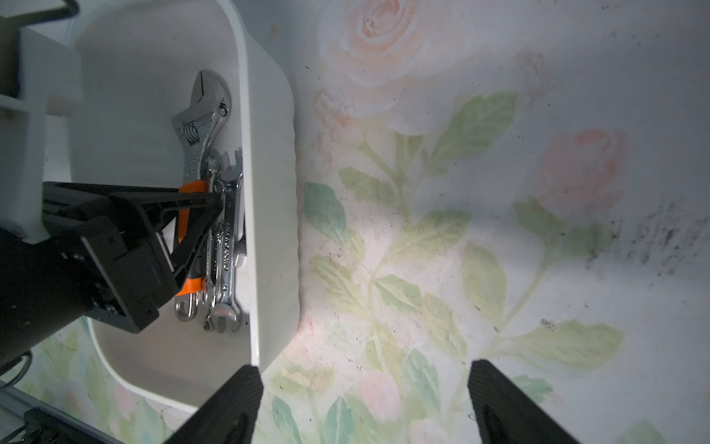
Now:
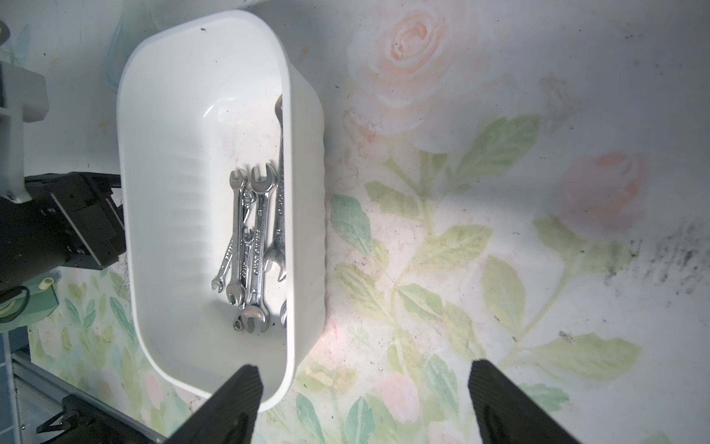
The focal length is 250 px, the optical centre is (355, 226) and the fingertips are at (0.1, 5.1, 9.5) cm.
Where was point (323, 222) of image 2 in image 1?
[295, 212]
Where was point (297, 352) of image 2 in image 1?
[264, 352]
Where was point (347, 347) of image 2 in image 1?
[324, 344]
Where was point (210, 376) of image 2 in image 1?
[178, 382]
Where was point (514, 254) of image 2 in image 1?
[493, 240]
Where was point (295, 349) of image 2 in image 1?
[260, 349]
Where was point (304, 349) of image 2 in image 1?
[273, 349]
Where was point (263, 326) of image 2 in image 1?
[234, 326]
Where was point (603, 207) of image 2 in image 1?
[582, 186]
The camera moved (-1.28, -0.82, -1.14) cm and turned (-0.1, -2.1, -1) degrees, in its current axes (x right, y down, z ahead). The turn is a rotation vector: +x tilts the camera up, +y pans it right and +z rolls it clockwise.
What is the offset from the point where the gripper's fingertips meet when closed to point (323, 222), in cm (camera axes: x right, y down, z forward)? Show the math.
In image 1: (295, 212)
Lens distortion: small
Corrected for the turn = (295, 212) rotated by (0.1, 2.1, 1) degrees = (305, 211)
Disparity in x = 305 - 323 = -18 px
Pixels from centre = 305 - 355 = -50 px
Depth = (focal length · move right - pixels from centre · move ahead) / disparity = (250 · (-1.28) - (-50) · (-1.14)) / (-18) = (-320 - 57) / (-18) = -377 / (-18) = 20.9 cm
Right of the camera = (x - centre x) · depth / focal length = (323 - 355) · 20.9 / 250 = -2.7 cm
Down from the camera = (y - centre y) · depth / focal length = (222 - 226) · 20.9 / 250 = -0.3 cm
From the fingertips = (right, down, depth) - fingertips = (-2.7, -0.3, 20.9) - (0.1, 5.1, 9.5) = (-2.8, -5.4, 11.4) cm
Would closing now pinch that exact spot? no
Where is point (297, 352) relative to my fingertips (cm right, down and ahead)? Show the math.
In image 1: (264, 352)
Lens distortion: small
Corrected for the turn = (264, 352) rotated by (0.1, 2.1, 1) degrees = (272, 348)
Disparity in x = 272 - 297 = -25 px
Pixels from centre = 272 - 355 = -83 px
Depth = (focal length · move right - pixels from centre · move ahead) / disparity = (250 · (-1.28) - (-83) · (-1.14)) / (-25) = (-320 - 94.62) / (-25) = -414.62 / (-25) = 16.6 cm
Right of the camera ≈ -3.9 cm
Down from the camera ≈ 7.8 cm
From the fingertips = (right, down, depth) - fingertips = (-3.9, 7.8, 16.6) - (0.1, 5.1, 9.5) = (-4.0, 2.7, 7.1) cm
Would closing now pinch that exact spot? no
